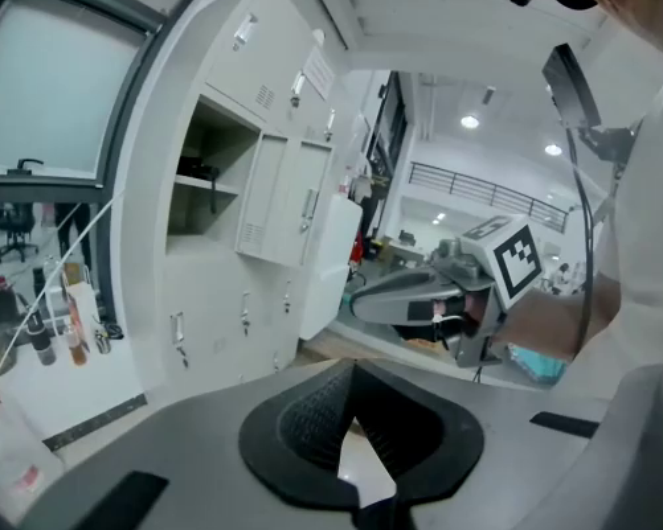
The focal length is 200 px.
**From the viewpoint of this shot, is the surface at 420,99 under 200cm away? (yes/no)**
No.

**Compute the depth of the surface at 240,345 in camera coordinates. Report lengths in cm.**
81.7cm.

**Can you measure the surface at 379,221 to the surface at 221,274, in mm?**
1939mm.

